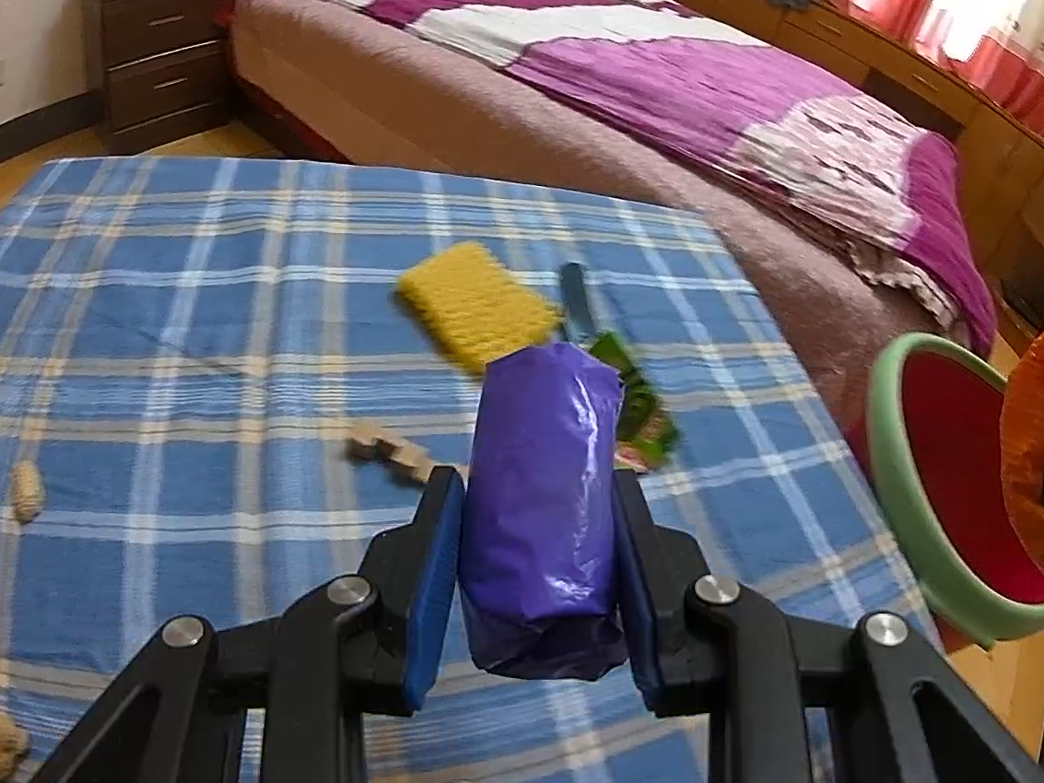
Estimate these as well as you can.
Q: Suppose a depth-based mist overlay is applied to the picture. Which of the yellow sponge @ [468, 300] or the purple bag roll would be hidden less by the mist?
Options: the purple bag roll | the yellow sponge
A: the purple bag roll
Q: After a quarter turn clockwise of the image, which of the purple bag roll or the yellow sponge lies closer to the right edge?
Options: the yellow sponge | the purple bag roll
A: the yellow sponge
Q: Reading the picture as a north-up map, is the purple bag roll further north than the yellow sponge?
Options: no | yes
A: no
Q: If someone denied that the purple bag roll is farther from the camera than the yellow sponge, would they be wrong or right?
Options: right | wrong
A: right
